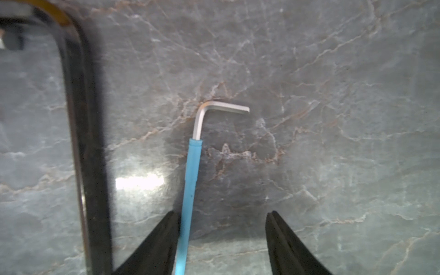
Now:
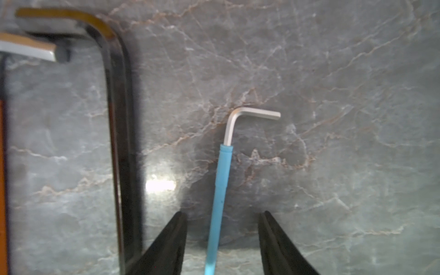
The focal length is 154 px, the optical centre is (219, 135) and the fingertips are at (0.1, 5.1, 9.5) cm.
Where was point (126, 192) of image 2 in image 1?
[91, 189]
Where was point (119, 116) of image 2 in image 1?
[78, 109]
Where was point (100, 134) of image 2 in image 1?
[61, 128]
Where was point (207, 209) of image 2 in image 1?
[178, 204]
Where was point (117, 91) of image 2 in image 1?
[75, 82]
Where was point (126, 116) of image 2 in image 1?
[87, 110]
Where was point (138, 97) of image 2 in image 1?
[103, 90]
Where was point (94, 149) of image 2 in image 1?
[55, 144]
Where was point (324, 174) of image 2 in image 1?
[293, 167]
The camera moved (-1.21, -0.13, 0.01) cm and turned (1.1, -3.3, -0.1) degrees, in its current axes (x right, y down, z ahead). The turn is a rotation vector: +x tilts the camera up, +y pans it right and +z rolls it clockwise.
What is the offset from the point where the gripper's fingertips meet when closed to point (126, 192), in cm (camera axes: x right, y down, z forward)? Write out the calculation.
Match in image 1: (91, 189)
Lens distortion: small
Corrected for the turn = (91, 189) rotated by (-1.1, 3.3, 0.1) degrees = (104, 190)
Disparity in x = 104 - 126 = -22 px
Pixels from centre = 104 - 219 = -115 px
Depth = (focal length * move right - pixels from centre * move ahead) / disparity = (154 * (-1.21) - (-115) * 0.01) / (-22) = (-186.34 - (-1.15)) / (-22) = -185.19 / (-22) = 8.4 cm
Right of the camera ≈ -5.1 cm
Down from the camera ≈ 2.9 cm
Offset = (right, down, depth) - fingertips = (-5.1, 2.9, 8.4) - (0.1, 5.1, 9.5) = (-5.2, -2.2, -1.1) cm
Between the fingers? no
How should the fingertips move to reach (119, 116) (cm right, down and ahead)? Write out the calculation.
Match in image 1: (78, 109)
Lens distortion: small
Corrected for the turn = (78, 109) rotated by (-1.1, 3.3, 0.1) degrees = (94, 113)
Disparity in x = 94 - 119 = -25 px
Pixels from centre = 94 - 219 = -125 px
Depth = (focal length * move right - pixels from centre * move ahead) / disparity = (154 * (-1.21) - (-125) * 0.01) / (-25) = (-186.34 - (-1.25)) / (-25) = -185.09 / (-25) = 7.4 cm
Right of the camera = (x - centre x) * depth / focal length = (119 - 219) * 7.4 / 154 = -4.8 cm
Down from the camera = (y - centre y) * depth / focal length = (116 - 135) * 7.4 / 154 = -0.9 cm
Offset = (right, down, depth) - fingertips = (-4.8, -0.9, 7.4) - (0.1, 5.1, 9.5) = (-4.9, -6.0, -2.1) cm
Between the fingers? no
